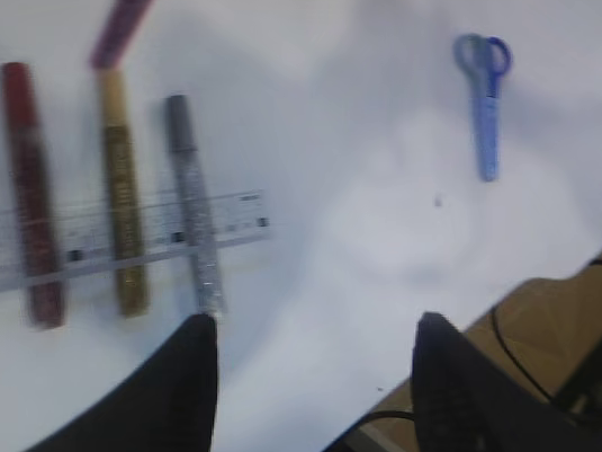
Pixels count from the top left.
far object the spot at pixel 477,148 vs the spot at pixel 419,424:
the spot at pixel 477,148
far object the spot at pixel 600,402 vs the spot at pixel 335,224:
the spot at pixel 600,402
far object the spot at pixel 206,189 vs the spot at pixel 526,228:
the spot at pixel 526,228
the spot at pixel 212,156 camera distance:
322 millimeters
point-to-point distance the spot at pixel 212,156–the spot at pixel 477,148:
216 millimeters
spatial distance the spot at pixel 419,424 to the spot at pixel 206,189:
222 millimeters
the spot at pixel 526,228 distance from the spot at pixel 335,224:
176 millimeters
